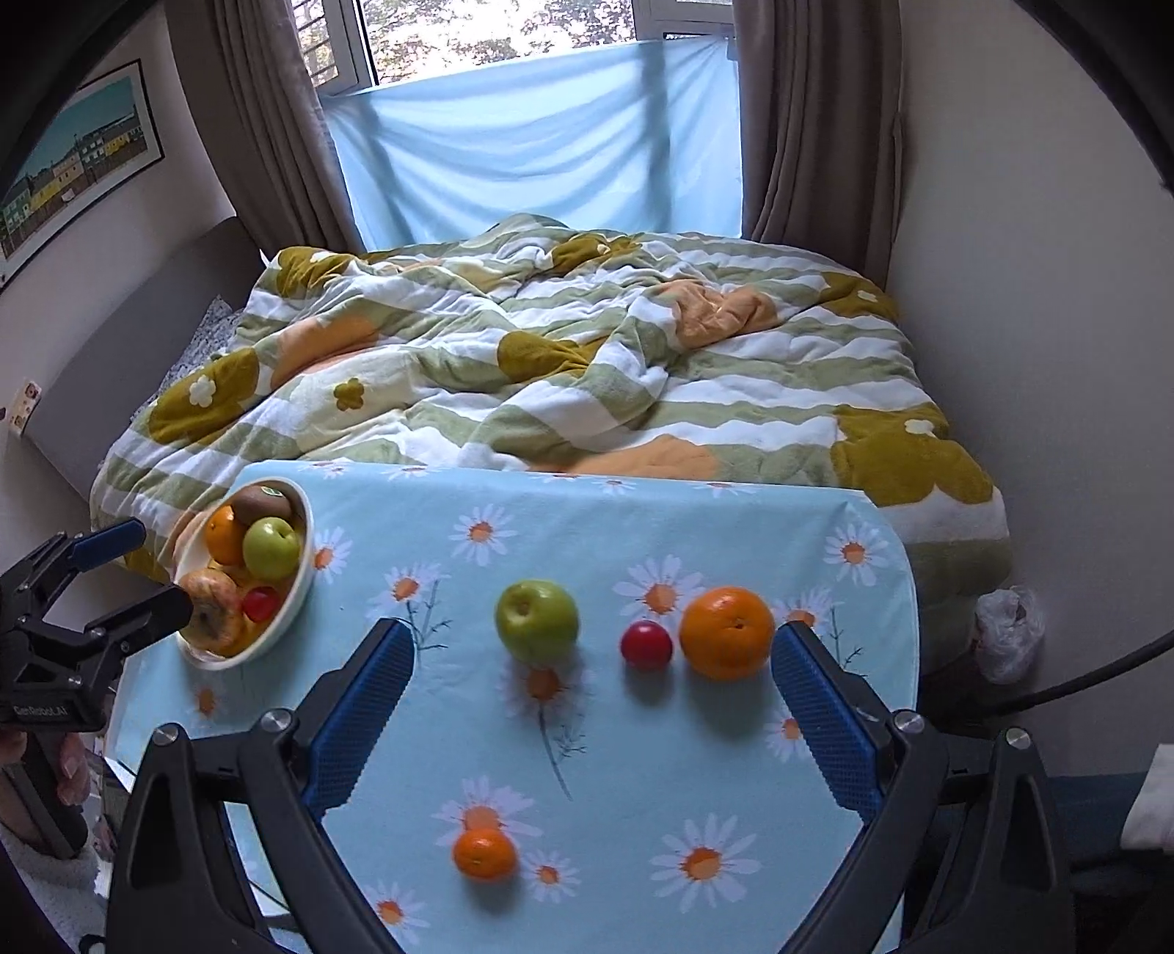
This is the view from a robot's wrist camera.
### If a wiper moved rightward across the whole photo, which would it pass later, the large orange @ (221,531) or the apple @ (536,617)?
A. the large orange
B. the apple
B

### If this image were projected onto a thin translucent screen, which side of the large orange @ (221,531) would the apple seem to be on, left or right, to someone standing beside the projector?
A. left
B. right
B

